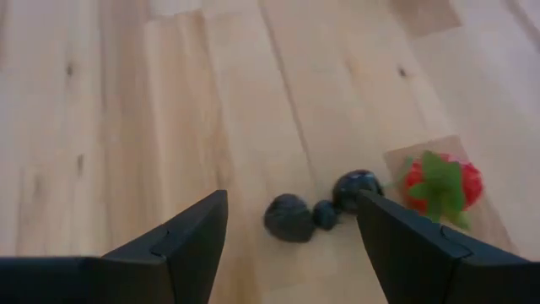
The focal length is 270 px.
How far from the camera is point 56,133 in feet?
0.585

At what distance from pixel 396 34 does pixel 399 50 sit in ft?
0.045

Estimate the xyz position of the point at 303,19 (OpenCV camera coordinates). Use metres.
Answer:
(0.023, -0.099, 0.199)

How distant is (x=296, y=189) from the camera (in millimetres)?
157

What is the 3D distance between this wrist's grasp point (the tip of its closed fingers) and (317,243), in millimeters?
48

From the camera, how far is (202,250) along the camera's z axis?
0.247ft

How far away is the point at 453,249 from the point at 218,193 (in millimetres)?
72

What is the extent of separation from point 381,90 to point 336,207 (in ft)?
0.276

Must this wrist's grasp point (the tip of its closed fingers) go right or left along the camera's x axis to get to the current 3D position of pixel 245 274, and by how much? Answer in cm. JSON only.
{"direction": "left", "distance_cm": 2.4}

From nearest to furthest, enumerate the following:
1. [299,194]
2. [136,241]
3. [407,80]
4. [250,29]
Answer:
[136,241]
[299,194]
[407,80]
[250,29]

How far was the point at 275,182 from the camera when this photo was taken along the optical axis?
0.159m

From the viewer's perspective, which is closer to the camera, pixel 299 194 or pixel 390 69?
pixel 299 194

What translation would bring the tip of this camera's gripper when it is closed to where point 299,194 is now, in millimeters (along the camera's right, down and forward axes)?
(6, 4, 46)

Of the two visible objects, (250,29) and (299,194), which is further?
(250,29)

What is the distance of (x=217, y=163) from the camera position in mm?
165

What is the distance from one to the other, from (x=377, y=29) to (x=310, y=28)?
0.048 meters

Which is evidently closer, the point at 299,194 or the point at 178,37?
the point at 299,194

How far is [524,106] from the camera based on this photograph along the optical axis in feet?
0.545

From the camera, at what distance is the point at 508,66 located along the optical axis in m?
0.176

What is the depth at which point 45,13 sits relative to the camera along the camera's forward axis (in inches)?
8.53

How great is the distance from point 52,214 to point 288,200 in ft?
0.459

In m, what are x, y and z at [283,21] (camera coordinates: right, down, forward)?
(0.008, -0.098, 0.200)

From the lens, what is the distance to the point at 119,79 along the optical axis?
190 mm

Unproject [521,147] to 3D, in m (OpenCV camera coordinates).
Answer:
(0.146, -0.004, 0.157)

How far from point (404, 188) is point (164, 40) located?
19.1cm

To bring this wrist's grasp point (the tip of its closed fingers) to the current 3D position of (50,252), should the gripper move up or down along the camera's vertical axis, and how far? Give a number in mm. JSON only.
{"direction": "down", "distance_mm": 36}

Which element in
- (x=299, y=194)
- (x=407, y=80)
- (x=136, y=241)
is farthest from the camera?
(x=407, y=80)
